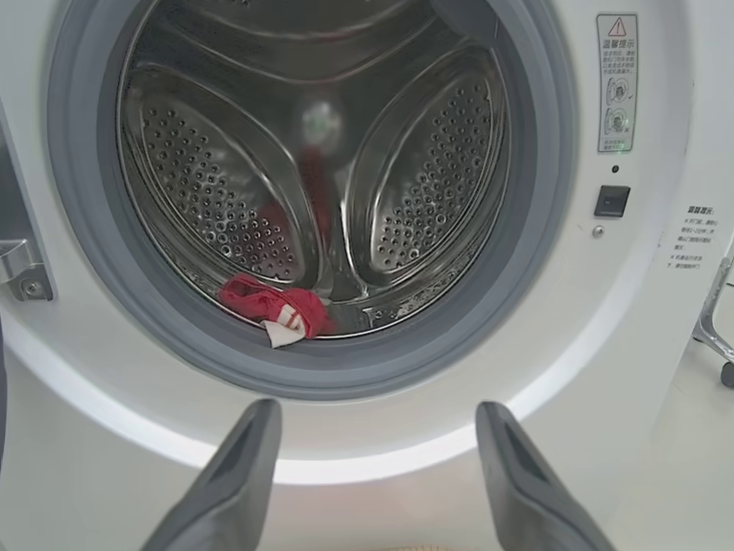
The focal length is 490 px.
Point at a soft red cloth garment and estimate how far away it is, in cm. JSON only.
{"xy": [259, 302], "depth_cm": 41.2}
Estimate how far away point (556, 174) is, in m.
0.307
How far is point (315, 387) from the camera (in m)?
0.373
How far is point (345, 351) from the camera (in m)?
0.392
